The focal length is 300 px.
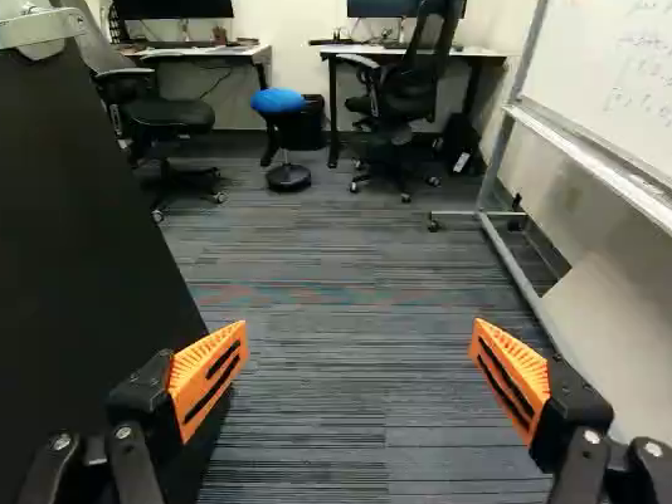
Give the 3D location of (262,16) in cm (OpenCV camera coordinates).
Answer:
(-55.3, -177.8, 234.1)

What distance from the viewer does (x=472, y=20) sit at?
2.249 m

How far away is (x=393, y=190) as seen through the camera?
2141mm

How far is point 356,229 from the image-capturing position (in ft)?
5.786

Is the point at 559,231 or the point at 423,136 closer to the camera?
the point at 559,231

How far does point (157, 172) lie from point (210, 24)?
1205 mm

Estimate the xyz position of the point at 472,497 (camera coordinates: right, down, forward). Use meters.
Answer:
(0.367, 0.661, 0.763)

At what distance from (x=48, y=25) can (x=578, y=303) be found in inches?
57.21

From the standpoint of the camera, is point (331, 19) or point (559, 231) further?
point (331, 19)

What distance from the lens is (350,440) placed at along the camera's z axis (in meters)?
0.890

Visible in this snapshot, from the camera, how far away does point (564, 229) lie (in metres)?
1.358

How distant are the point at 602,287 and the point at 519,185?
3.246ft

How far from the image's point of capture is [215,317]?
1281 mm

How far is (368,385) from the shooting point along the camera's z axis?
1024 millimetres

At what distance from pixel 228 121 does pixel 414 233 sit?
2.153 metres

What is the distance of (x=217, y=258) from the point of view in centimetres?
159.2

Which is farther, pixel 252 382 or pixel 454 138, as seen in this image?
pixel 454 138

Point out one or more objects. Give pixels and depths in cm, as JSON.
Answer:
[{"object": "bin", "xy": [308, 125], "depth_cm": 261.2}, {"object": "blue-topped stool", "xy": [278, 102], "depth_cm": 177.3}, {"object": "handle", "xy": [33, 28], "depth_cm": 33.1}, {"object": "door", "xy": [38, 248], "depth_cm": 37.0}]
